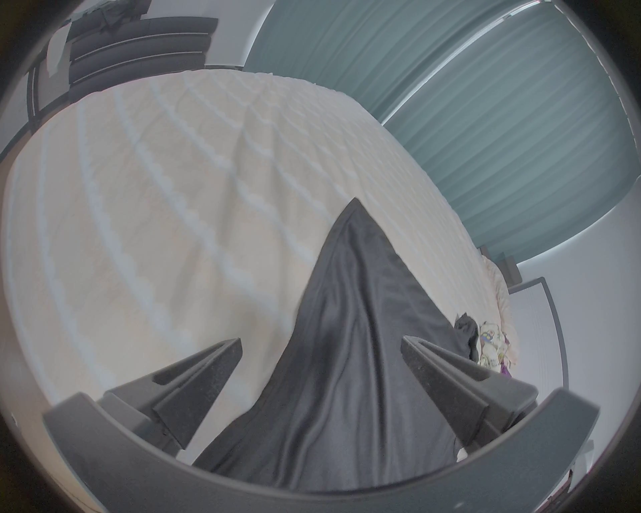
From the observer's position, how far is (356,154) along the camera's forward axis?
408mm

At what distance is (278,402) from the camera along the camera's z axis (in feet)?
0.374

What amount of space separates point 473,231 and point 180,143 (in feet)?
6.232

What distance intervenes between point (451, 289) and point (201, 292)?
55.3 centimetres

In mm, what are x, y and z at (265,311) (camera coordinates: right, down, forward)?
(-50, 50, 150)

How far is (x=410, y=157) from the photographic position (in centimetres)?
85.3

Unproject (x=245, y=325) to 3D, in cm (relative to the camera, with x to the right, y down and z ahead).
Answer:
(-6.4, 5.9, 13.7)

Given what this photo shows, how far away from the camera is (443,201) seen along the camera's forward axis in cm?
85.9

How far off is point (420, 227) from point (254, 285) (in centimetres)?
45.5

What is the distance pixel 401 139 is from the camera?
3.643 feet

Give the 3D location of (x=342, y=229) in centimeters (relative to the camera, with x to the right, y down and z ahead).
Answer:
(3.1, -3.8, 24.4)

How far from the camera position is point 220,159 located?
186 millimetres

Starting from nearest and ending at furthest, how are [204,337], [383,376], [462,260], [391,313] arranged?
[204,337]
[383,376]
[391,313]
[462,260]

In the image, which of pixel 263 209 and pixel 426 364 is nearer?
pixel 426 364

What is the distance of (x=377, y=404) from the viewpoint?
0.527 ft

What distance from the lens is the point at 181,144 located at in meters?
0.163

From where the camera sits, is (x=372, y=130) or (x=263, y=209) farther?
(x=372, y=130)

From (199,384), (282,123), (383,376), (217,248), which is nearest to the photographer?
(199,384)

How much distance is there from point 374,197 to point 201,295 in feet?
1.157

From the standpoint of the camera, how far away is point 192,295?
123 mm

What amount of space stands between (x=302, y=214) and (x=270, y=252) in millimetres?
74

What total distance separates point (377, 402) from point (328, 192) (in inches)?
11.96

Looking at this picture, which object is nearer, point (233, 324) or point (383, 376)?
point (233, 324)
